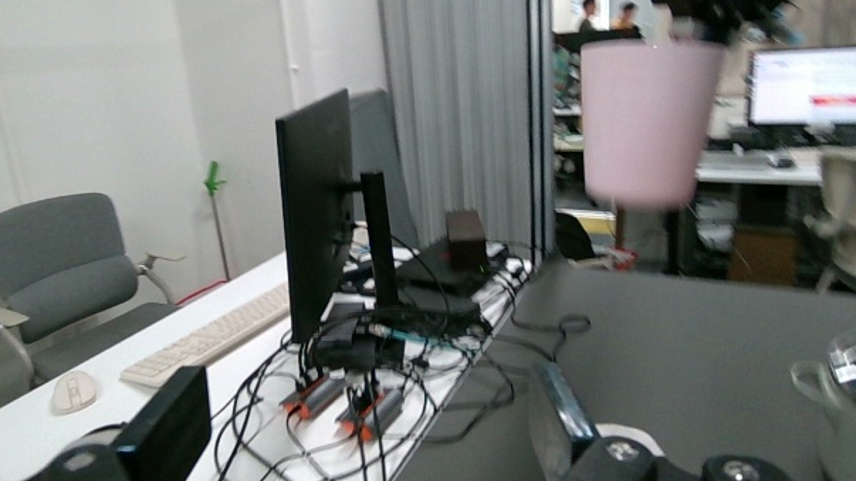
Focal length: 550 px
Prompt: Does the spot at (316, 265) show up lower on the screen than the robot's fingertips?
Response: No.

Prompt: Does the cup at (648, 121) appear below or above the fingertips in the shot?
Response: The cup at (648, 121) appears above the fingertips in the shot.

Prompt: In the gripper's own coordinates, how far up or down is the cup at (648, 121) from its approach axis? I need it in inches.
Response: The gripper should go 3.5 inches up.

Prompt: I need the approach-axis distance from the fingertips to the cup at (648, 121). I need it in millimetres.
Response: About 161 millimetres, forward only.

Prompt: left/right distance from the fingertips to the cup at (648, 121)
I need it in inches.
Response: Around 5.9 inches right.

